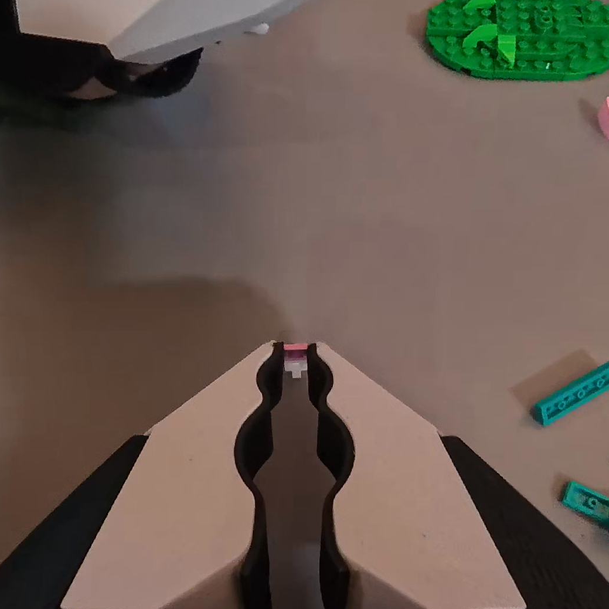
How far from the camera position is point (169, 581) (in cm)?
6.1

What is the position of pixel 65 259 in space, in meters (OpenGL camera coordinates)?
(-0.101, 0.016, -0.204)

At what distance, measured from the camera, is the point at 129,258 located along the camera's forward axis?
0.666ft

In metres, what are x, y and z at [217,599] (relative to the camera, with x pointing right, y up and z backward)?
(-0.013, -0.043, -0.061)

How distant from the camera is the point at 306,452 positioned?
0.154 meters

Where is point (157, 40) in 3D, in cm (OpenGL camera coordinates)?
(-3.8, 6.5, -13.6)

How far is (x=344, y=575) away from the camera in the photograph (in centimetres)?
6.4

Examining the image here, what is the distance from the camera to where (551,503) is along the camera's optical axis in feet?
0.462

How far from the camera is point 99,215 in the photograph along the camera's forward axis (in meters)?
0.217

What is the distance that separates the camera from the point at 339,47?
0.893 ft

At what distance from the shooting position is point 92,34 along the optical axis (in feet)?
0.469

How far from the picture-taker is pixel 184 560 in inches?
2.55
